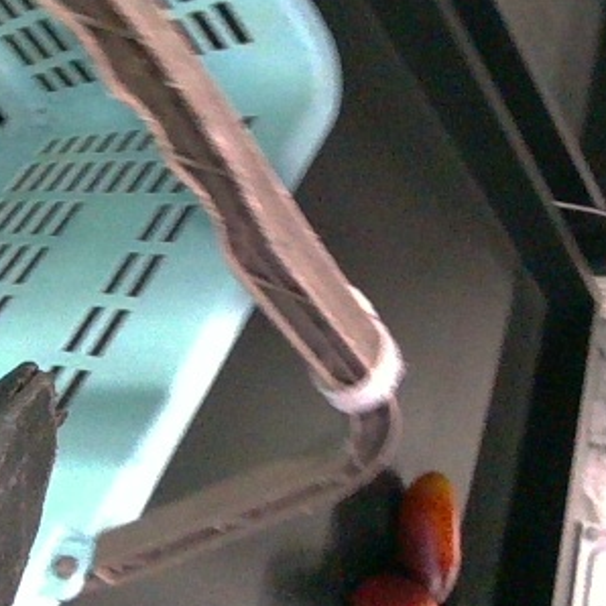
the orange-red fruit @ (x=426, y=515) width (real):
5.6 cm
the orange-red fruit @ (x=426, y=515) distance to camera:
73.6 cm
